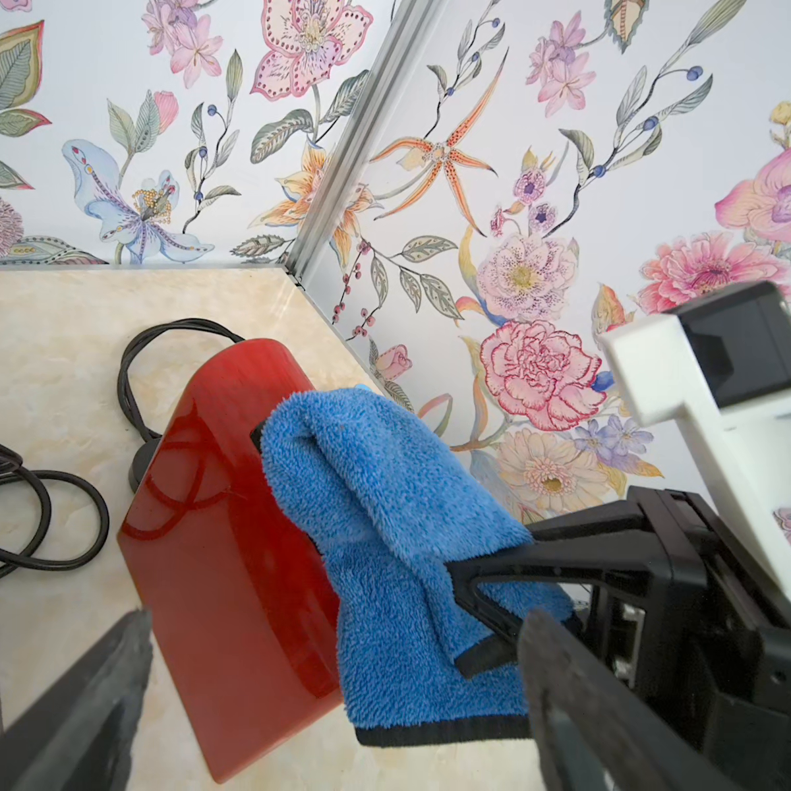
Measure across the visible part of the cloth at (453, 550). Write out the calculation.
True size ≈ 8.1 cm
Edge pixels: (335, 592), (524, 526)
Apparent size = sqrt((524 - 335)^2 + (592 - 526)^2) = 200 px
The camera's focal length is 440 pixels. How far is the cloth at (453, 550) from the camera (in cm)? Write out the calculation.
Distance from the camera = focal length * true size / apparent size = 440 * 8.1 / 200 = 17.8 cm
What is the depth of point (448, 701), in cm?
17.3
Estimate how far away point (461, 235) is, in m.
0.619
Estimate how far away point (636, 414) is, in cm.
14.3
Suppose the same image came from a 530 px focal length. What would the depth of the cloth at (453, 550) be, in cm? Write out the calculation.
Distance from the camera = focal length * true size / apparent size = 530 * 8.1 / 200 = 21.5 cm
